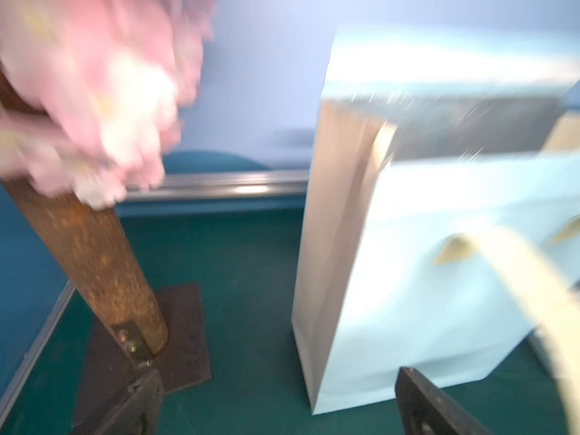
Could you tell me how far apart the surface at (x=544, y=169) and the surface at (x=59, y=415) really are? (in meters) Somewhere around 0.410 m.
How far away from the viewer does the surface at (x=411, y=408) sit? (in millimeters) Roughly 80 mm.
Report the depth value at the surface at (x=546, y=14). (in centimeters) Around 40.1 cm.
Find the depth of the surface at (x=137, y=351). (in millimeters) It's roughly 247 mm from the lens.
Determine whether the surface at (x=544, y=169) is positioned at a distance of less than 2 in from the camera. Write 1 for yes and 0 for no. 0
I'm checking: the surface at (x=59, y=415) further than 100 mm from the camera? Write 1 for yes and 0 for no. 1
